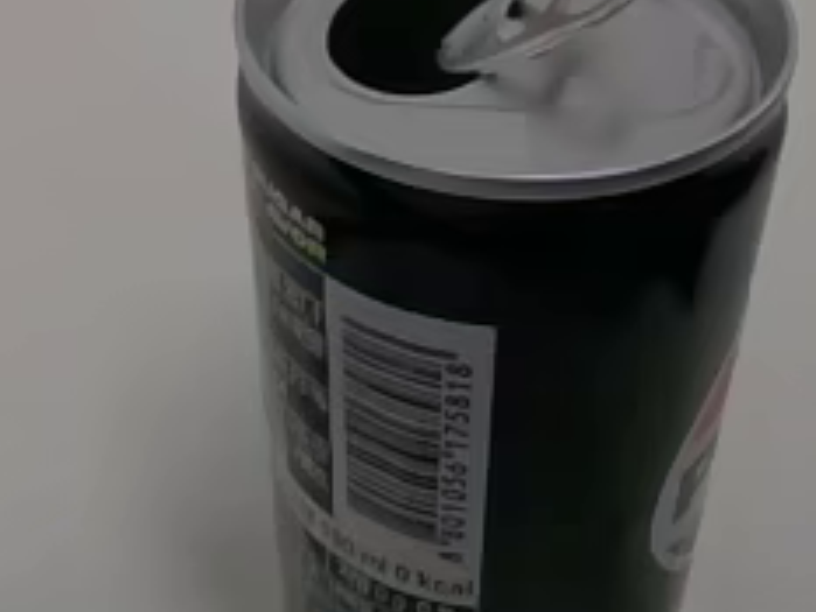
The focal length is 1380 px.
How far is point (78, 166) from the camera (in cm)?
26.8
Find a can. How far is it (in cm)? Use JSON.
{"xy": [506, 218], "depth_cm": 11.2}
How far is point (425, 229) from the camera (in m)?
0.114
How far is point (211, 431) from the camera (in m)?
0.217
